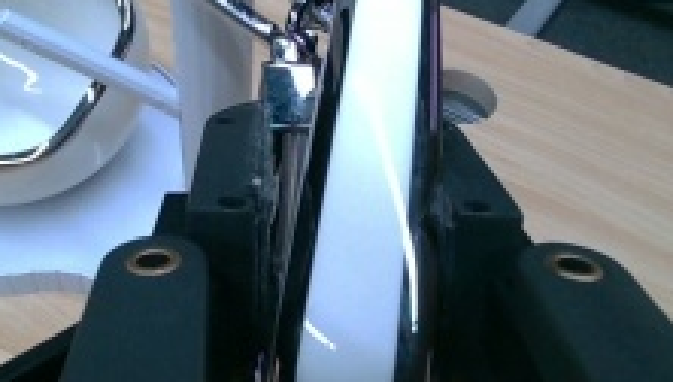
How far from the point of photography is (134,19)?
0.883 ft

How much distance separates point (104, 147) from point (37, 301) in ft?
0.245

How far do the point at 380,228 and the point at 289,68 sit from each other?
47 mm

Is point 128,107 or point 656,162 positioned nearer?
point 128,107

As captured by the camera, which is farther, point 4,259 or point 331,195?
point 4,259

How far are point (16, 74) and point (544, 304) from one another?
12.41 inches

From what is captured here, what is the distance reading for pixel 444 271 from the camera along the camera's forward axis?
3.21 inches

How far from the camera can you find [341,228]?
78 mm

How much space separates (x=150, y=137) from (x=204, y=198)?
0.882 ft

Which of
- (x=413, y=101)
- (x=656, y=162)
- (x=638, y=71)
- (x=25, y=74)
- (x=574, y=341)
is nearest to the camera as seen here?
(x=574, y=341)

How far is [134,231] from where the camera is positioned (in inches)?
11.67

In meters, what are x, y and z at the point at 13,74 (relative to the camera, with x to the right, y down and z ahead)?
(-0.164, -0.059, 0.316)

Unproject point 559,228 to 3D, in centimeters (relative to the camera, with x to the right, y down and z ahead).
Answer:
(10.9, 1.8, 34.0)

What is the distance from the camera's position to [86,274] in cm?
28.0

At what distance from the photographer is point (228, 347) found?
0.266 ft

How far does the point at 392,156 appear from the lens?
3.24 inches

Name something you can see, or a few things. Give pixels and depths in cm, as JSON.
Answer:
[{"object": "thin white peg", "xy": [86, 56], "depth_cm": 16.0}]

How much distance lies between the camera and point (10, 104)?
314 millimetres
